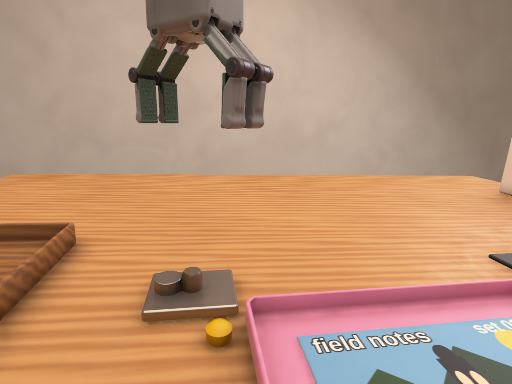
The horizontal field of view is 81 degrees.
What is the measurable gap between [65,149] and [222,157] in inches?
42.76

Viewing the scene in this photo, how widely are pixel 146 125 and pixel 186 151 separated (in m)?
0.328

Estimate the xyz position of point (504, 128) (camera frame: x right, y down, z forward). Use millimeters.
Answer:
(2180, -557, 2644)

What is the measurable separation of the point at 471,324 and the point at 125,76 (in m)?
2.245

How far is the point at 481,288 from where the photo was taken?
0.397m

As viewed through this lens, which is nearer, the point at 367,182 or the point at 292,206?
the point at 292,206

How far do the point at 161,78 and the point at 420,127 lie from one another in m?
2.650

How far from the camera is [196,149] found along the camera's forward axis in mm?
2242

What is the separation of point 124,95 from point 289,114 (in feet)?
3.879

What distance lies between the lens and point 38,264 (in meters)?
0.407

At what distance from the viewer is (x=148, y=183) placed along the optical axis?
1.005 m

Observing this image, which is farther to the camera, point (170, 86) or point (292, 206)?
point (292, 206)

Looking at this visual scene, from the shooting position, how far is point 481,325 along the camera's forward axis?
0.344m

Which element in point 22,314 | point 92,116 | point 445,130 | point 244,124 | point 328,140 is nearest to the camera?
point 244,124

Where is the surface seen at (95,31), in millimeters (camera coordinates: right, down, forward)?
(-1039, -1039, 1951)

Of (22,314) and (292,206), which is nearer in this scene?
(22,314)

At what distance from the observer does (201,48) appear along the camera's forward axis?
6.827 feet

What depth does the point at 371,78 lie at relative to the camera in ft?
7.658

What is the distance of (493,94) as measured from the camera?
254.5cm

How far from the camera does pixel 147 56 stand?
304 millimetres

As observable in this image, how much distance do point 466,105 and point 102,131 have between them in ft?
9.461

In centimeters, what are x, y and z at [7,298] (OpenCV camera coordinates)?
(-28.2, 12.1, 34.2)

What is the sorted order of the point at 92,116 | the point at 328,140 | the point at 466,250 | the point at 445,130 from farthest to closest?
the point at 445,130 > the point at 328,140 > the point at 92,116 > the point at 466,250
